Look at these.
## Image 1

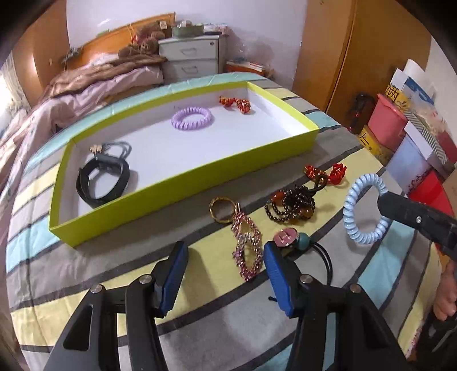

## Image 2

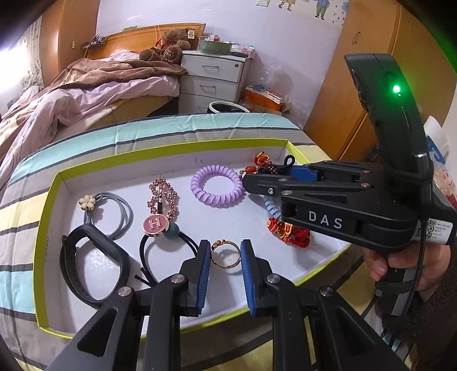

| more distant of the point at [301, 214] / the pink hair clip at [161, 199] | pink hair clip at [161, 199] |
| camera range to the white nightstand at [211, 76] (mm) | 880 |
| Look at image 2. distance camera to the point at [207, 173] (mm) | 182 |
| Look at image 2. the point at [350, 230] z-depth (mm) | 68 |
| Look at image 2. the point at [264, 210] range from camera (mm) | 170 |
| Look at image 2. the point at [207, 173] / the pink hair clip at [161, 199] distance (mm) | 56 |
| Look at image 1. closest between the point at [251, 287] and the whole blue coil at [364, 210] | point at [251, 287] |
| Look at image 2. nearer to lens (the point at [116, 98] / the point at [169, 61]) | point at [116, 98] |
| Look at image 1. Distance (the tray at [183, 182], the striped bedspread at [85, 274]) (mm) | 115 |
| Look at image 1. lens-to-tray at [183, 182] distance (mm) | 126 |
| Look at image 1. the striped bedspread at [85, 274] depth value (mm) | 101 |
